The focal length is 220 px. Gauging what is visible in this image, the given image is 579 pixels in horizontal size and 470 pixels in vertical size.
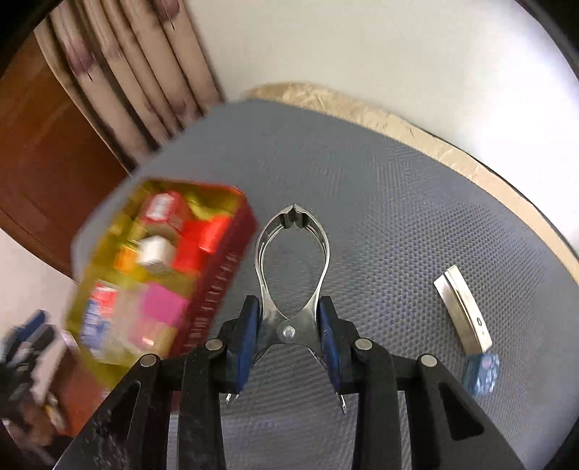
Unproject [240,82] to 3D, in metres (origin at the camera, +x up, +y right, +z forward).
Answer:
(0.551, -0.160, 0.547)

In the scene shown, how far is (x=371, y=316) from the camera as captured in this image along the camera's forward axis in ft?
0.636

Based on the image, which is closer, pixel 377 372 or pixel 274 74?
pixel 377 372

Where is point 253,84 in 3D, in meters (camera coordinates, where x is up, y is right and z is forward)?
(0.519, -0.112, 0.531)

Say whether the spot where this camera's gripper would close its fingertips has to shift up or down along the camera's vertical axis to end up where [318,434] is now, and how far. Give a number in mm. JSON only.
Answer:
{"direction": "down", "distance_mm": 122}

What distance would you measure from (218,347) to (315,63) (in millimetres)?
564

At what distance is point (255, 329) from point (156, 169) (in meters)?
0.442

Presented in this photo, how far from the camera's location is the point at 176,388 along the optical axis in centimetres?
6.1

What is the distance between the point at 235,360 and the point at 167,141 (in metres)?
0.786

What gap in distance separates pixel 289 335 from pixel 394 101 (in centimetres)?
47.4

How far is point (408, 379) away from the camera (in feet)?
0.200

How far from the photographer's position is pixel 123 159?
1.723 feet

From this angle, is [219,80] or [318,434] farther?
[219,80]

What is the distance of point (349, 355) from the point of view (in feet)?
0.232

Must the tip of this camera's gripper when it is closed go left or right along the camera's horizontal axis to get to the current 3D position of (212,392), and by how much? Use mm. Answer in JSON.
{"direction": "left", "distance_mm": 24}

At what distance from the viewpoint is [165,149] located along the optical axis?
397 millimetres

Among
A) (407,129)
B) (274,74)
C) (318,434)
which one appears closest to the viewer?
(318,434)

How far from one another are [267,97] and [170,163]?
0.254m

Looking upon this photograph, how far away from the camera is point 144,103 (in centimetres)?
45.5

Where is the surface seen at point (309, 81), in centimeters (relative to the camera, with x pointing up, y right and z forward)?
(41.0, 4.7, 41.4)

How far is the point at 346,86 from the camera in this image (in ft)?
1.237

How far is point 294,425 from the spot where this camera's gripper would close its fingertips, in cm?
11.8

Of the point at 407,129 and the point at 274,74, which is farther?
the point at 274,74

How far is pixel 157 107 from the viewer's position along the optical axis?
0.503m

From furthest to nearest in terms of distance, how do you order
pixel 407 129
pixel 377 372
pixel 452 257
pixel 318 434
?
pixel 407 129 > pixel 452 257 > pixel 318 434 > pixel 377 372

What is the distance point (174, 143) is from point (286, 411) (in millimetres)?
516

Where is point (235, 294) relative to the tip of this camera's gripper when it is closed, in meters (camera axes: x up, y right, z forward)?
(-0.003, -0.055, 0.084)
